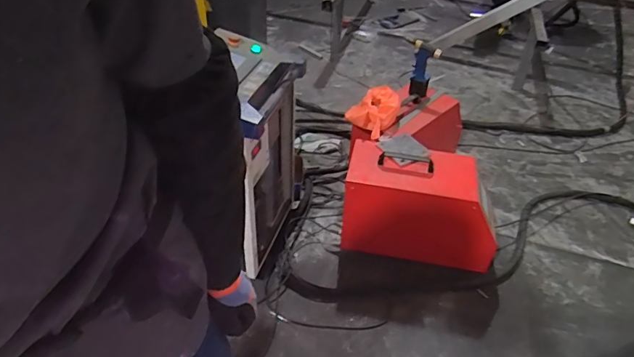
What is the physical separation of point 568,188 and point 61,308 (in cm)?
205.5

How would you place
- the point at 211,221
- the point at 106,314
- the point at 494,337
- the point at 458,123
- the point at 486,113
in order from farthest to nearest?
1. the point at 486,113
2. the point at 458,123
3. the point at 494,337
4. the point at 211,221
5. the point at 106,314

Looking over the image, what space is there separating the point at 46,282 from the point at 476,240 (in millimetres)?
1412

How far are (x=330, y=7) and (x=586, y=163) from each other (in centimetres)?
153.6

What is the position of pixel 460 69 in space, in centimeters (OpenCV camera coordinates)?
(88.9, -67.6, 265.4)

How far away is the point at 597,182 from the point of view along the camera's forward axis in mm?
1952

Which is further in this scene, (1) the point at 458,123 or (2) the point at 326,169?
(1) the point at 458,123

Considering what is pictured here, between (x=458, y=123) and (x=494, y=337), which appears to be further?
(x=458, y=123)

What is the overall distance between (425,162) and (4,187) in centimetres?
135.7

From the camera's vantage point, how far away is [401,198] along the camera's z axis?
1.420 metres

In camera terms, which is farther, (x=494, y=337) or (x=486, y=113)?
(x=486, y=113)

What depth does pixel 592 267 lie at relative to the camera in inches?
63.47

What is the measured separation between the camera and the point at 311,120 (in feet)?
7.318

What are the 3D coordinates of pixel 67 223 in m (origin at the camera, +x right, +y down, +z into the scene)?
(-0.145, 0.026, 0.273)

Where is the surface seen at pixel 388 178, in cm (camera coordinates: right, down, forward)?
(23.8, -0.1, 144.0)

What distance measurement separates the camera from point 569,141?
217.0 centimetres

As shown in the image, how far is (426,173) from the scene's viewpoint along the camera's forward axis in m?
1.465

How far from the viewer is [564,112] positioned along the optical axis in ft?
7.824

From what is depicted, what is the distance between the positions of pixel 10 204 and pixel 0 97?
62 millimetres

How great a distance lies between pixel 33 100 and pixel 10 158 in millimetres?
30

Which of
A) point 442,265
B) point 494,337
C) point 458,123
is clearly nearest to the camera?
point 494,337

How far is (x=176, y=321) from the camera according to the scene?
18.91 inches

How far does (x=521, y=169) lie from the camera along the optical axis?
199.9 cm
